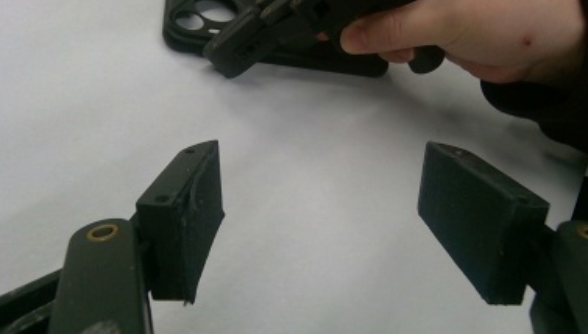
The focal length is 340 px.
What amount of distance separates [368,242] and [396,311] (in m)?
0.038

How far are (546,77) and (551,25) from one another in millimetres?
36

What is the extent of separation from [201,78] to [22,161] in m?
0.104

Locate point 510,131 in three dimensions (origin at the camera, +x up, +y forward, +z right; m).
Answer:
(0.029, 0.284, 0.181)

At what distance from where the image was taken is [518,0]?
18.0cm

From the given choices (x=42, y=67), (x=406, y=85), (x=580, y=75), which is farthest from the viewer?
(x=406, y=85)

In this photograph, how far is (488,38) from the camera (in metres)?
0.186

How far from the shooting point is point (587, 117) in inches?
8.58

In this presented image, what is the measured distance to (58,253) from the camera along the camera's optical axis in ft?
0.472

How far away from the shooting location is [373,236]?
0.197 m

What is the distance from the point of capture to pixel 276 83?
228mm

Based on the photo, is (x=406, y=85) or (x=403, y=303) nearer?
(x=403, y=303)

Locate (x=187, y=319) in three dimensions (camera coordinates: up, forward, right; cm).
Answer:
(-6.7, 14.8, -4.7)

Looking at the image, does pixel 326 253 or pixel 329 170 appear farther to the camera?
pixel 329 170

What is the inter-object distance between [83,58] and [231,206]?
0.405ft

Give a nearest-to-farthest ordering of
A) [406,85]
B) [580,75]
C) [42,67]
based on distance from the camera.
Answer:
[42,67]
[580,75]
[406,85]

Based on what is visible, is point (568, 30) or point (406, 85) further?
point (406, 85)

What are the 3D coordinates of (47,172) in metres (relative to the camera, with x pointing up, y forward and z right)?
(-0.003, 0.158, -0.117)

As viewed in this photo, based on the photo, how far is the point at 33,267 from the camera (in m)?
0.139

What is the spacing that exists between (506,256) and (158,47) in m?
0.213

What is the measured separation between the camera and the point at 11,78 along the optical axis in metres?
0.173

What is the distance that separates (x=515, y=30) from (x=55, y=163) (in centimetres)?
24.9

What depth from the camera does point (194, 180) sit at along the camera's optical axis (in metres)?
0.083
